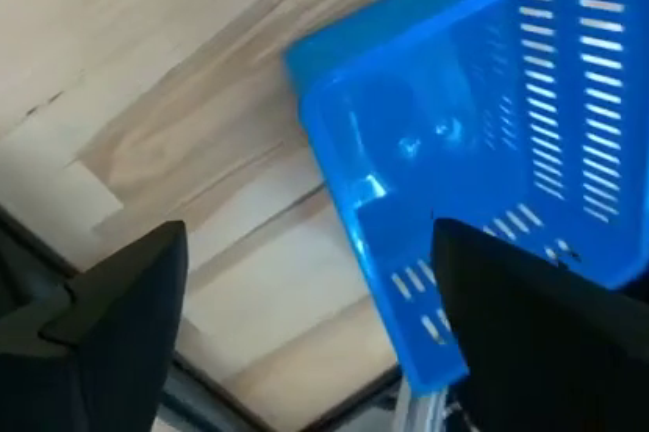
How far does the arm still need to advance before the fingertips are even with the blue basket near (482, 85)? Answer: 119 millimeters
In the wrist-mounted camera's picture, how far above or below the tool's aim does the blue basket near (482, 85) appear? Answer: up: 9 millimeters
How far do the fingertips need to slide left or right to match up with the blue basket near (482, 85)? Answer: right: 84 millimeters
